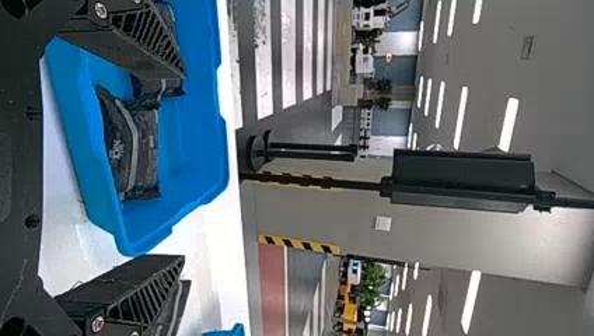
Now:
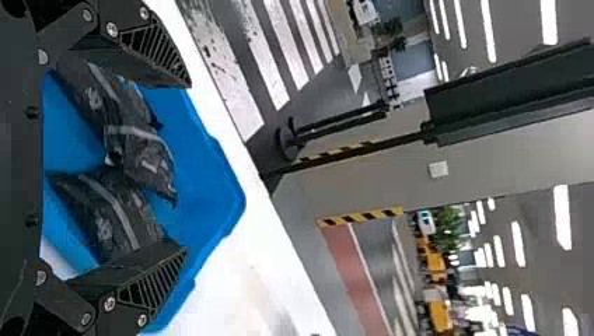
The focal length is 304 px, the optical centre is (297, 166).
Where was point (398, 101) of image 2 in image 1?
[365, 152]
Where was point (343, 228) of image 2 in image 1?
[279, 250]
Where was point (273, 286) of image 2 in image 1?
[216, 269]
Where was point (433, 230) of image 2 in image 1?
[358, 281]
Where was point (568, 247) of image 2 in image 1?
[466, 331]
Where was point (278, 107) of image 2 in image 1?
[260, 116]
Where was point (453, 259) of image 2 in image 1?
[366, 315]
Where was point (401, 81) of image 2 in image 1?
[374, 136]
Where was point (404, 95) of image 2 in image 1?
[372, 149]
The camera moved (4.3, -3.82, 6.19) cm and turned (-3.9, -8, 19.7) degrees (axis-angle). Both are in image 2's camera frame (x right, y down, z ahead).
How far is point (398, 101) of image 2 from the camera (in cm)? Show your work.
Match in image 1: (365, 152)
Lens distortion: small
With the camera's turn undone = (365, 152) rotated by (3.9, 8, -19.7) degrees = (398, 100)
Shift in y = 100 - 101 = -1 px, too small to triangulate
Depth by eye ≈ 1045.2 cm
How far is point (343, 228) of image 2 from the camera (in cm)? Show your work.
Match in image 1: (279, 250)
Lens distortion: small
With the camera's turn undone = (279, 250) rotated by (3.9, 8, -19.7) degrees = (346, 223)
Shift in y = 223 - 228 = -5 px, too small to triangulate
Depth by eye ≈ 366.1 cm
